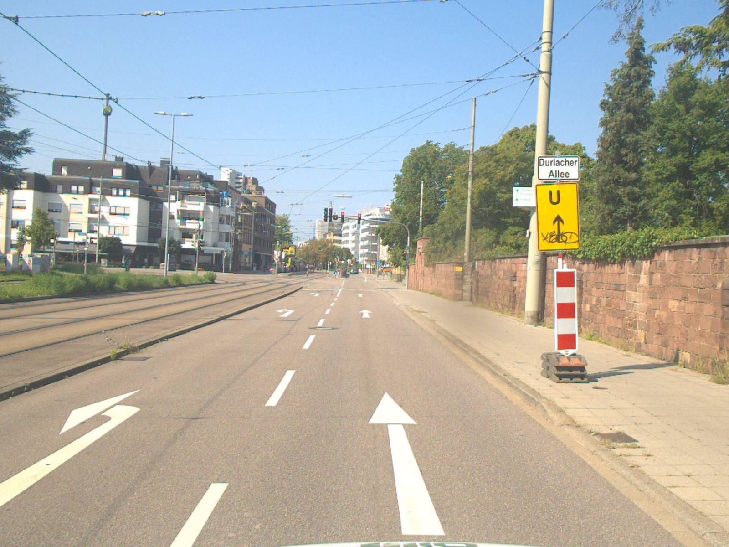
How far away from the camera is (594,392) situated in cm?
881

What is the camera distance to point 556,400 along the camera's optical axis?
8.09 meters

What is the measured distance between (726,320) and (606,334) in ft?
17.0

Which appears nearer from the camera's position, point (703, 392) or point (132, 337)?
point (703, 392)

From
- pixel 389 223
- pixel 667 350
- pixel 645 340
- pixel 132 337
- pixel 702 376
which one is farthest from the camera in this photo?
pixel 389 223

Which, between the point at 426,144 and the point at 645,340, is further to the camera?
the point at 426,144

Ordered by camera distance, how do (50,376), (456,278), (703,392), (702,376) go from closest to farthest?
(703,392) < (50,376) < (702,376) < (456,278)

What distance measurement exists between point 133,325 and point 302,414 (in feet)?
39.4

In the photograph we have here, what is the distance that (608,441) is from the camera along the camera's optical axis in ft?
20.9

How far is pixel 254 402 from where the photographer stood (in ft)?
27.4

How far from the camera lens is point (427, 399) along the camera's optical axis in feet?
28.7

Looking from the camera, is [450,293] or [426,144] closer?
[450,293]

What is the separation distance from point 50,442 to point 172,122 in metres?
41.9

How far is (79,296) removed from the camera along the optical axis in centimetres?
2912

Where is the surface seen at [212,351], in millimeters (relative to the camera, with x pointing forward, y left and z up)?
(13618, 2804, -1374)

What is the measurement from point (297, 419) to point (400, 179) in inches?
2766

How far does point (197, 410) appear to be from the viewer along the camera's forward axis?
784 cm

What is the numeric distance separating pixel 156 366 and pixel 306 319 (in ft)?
39.9

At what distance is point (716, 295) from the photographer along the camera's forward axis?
10820mm

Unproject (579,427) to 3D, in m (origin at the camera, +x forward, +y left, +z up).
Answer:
(7.02, -2.06, -1.40)

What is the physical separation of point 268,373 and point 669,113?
46760 millimetres

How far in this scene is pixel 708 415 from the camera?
753 cm

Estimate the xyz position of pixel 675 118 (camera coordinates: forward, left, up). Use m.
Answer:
(50.16, -21.38, 10.15)
